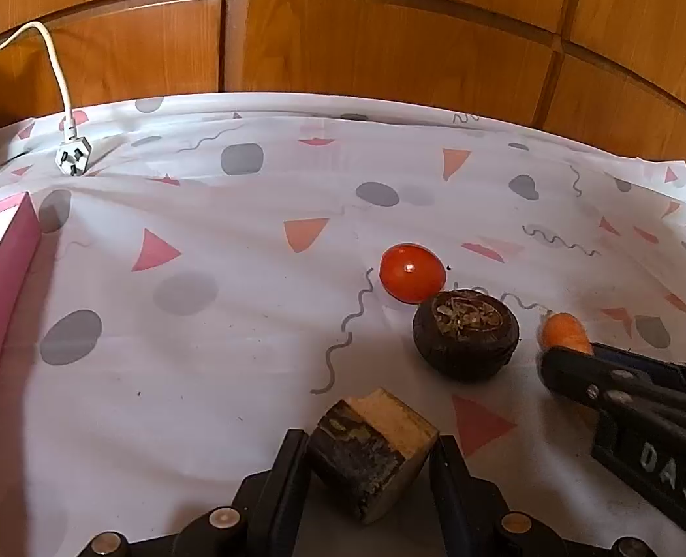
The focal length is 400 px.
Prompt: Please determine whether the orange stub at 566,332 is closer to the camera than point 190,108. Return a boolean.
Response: true

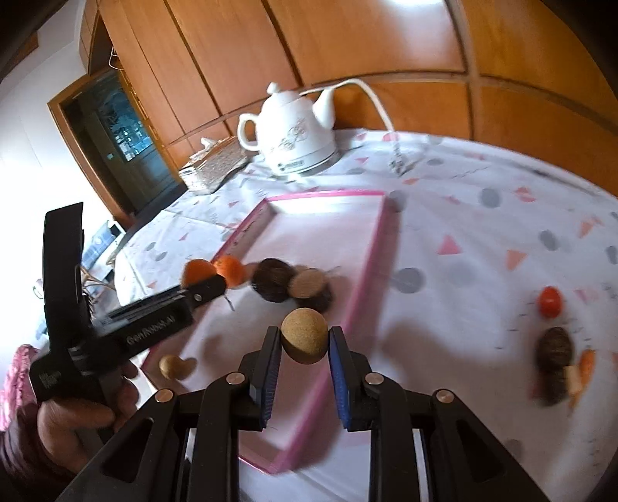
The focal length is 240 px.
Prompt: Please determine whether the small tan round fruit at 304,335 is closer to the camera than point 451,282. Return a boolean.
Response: true

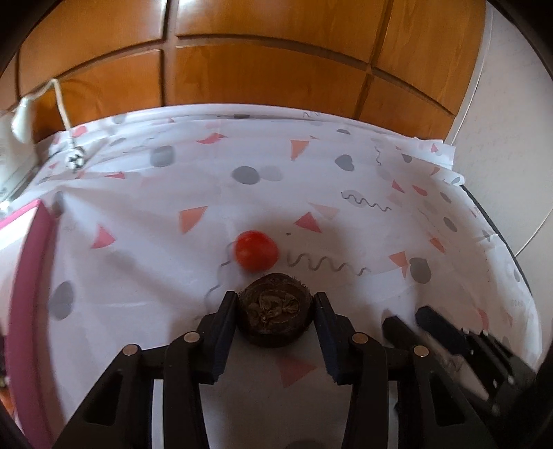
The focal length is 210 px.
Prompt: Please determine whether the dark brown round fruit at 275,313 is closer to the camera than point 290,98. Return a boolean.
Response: true

